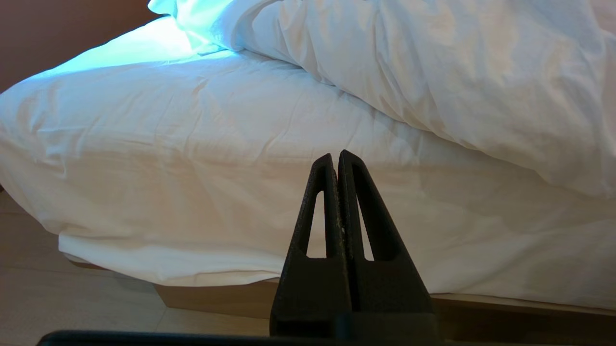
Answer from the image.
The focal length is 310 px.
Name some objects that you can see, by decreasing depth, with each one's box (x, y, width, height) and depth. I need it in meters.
bed: [0, 16, 616, 293]; 0.429 m
white duvet: [150, 0, 466, 198]; 0.262 m

